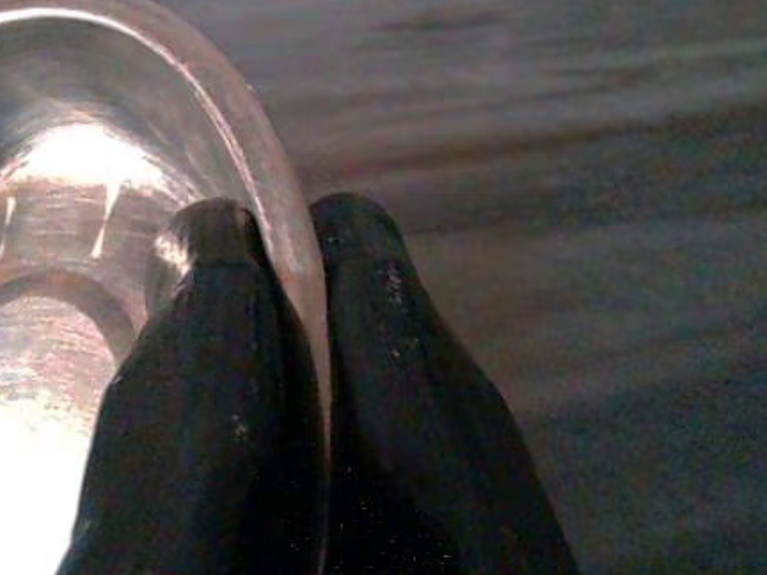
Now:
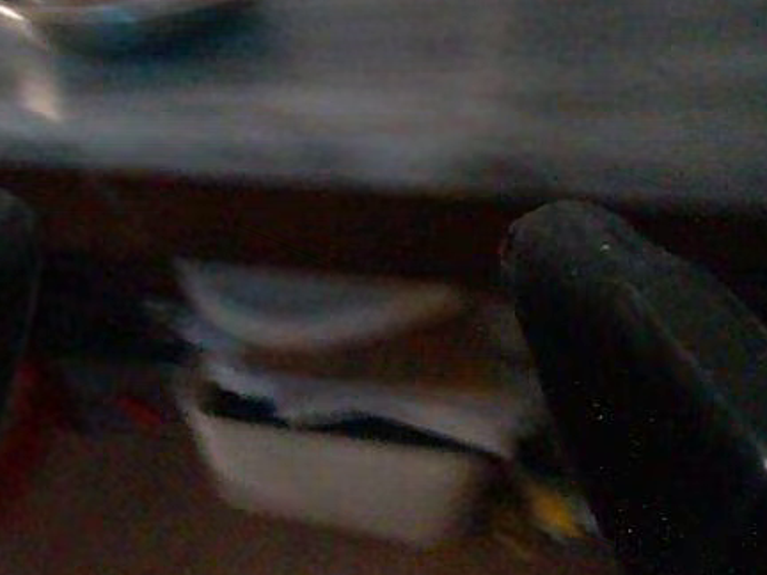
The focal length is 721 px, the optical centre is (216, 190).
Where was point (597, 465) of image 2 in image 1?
on the gripper
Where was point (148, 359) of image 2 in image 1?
hidden
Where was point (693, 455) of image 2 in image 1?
on the gripper
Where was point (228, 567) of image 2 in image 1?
out of view
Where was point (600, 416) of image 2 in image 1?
on the gripper
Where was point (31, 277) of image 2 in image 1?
on the gripper
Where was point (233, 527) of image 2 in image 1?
out of view
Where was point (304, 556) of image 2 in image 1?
out of view
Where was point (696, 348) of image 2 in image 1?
on the gripper
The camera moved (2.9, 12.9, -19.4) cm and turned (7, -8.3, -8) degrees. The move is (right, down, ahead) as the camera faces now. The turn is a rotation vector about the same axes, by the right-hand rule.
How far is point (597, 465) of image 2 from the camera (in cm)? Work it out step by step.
In image 1: it moves with the camera, so can't triangulate
Estimated depth ≈ 8.0 cm
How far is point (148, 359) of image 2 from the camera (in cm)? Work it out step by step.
In image 1: hidden, so can't triangulate
Estimated depth ≈ 89.1 cm
